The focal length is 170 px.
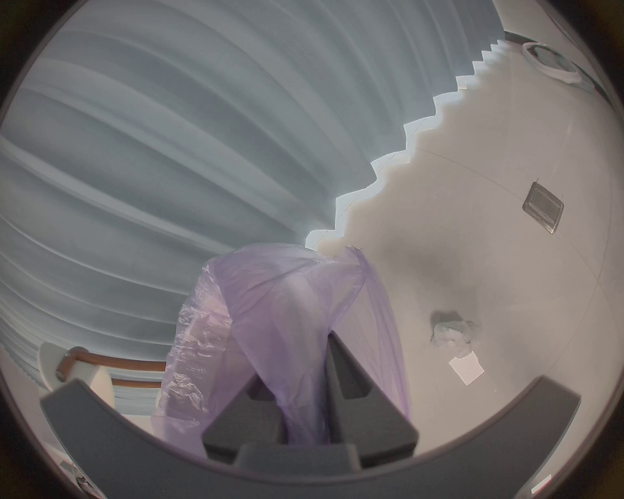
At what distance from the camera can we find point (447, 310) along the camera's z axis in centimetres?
31.6

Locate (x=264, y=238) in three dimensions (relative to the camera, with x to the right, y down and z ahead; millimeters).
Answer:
(-147, -36, 512)

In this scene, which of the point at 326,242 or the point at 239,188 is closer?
the point at 239,188

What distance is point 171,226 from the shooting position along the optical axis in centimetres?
30.2

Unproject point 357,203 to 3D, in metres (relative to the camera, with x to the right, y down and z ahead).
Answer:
(0.165, -0.164, 0.569)

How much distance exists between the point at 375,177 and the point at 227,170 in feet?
1.463

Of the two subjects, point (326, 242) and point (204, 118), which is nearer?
point (204, 118)

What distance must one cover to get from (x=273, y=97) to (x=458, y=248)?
0.556m

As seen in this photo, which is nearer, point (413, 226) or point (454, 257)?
point (454, 257)

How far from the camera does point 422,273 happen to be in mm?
381

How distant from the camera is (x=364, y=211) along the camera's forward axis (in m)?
0.545

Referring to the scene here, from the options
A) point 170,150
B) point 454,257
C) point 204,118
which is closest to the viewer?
point 204,118

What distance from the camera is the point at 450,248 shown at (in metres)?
0.347

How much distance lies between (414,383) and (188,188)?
0.732 m

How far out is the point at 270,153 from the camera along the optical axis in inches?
14.34

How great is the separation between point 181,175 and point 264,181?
206 millimetres

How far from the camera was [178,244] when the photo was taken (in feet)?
1.349

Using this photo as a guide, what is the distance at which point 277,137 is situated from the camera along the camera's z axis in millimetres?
372

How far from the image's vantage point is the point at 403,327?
37.3 cm

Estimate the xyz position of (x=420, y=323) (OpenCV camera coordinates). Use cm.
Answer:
(27.1, 18.1, 34.9)

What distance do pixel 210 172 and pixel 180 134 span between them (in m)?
0.123

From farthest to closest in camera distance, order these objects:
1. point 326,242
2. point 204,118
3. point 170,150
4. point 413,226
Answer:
point 326,242, point 413,226, point 170,150, point 204,118

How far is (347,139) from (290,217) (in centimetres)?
29.8
